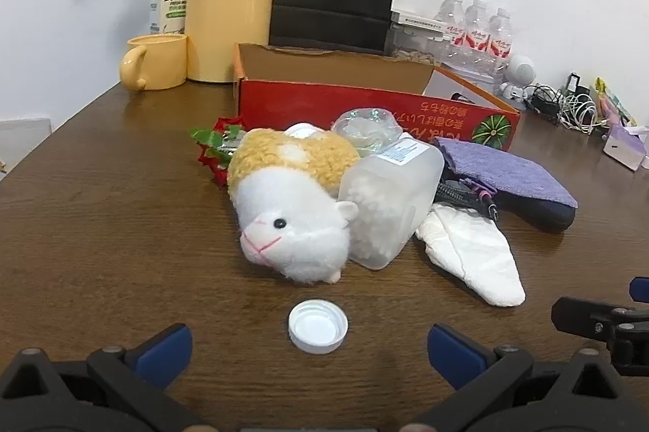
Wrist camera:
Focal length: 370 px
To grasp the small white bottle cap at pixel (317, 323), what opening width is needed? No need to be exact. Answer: My estimate is 3 cm.
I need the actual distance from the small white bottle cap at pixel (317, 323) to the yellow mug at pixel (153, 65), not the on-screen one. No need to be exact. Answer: roughly 47 cm
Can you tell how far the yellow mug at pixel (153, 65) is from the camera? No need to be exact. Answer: 47 cm.
